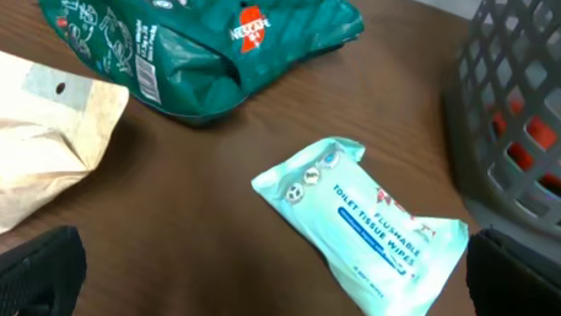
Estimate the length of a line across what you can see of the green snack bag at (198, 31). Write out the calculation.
Physical span ≈ 23.0 cm
Edge pixels: (77, 54), (349, 3)
Apparent span = √((349 - 77)² + (54 - 3)²) = 277 px
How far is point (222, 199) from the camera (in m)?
0.27
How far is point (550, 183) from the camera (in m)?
0.25
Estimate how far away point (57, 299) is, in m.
0.09
